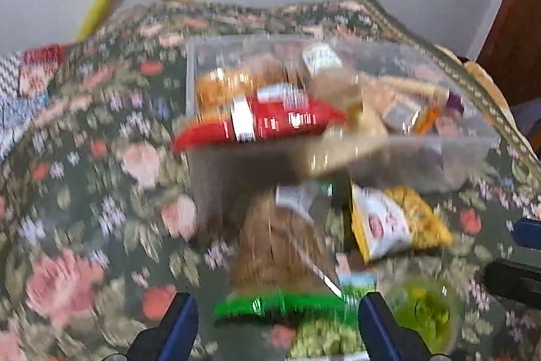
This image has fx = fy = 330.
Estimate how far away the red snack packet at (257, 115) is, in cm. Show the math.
True size ~ 7.7 cm
Opposite edges: (191, 125), (331, 106)
Size in pixels = sqrt((331 - 191)**2 + (125 - 106)**2) = 141 px
Distance from the camera = focal length * true size / size in pixels = 330 * 7.7 / 141 = 18.0 cm
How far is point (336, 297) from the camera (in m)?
0.166
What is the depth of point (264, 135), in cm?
16.4
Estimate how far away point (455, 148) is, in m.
0.228
